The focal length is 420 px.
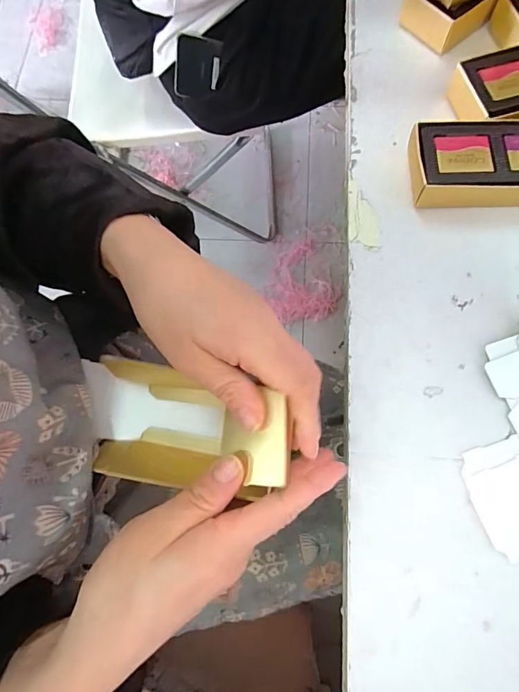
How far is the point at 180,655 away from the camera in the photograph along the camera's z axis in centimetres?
52.3

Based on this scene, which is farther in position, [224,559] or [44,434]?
[44,434]

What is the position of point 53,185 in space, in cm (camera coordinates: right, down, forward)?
(-12.7, -10.0, 26.6)

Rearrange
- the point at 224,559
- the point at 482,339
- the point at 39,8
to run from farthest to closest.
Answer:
1. the point at 39,8
2. the point at 482,339
3. the point at 224,559

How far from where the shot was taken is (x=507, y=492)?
0.864 feet

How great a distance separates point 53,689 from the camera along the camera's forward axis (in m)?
0.211

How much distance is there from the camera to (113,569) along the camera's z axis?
0.688ft

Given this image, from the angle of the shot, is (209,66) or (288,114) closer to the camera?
(209,66)

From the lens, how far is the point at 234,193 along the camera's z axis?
1.159 metres

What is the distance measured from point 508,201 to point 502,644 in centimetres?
29.0

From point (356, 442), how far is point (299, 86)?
55.2 cm

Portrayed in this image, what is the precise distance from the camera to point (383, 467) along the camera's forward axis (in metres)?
0.274

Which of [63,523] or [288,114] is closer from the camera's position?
[63,523]

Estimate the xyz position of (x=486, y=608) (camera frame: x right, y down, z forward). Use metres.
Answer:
(0.134, 0.153, 0.250)

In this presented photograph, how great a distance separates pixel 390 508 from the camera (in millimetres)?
268

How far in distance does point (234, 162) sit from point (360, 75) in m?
0.895

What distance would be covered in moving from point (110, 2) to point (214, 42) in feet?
0.574

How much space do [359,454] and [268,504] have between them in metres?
0.084

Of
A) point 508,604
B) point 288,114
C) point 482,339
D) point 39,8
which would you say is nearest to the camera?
point 508,604

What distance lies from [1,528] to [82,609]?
6.5 centimetres

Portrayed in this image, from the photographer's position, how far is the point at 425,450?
274 millimetres

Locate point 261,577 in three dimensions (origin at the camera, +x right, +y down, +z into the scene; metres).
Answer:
(0.003, 0.192, 0.365)

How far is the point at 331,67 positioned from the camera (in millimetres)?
567
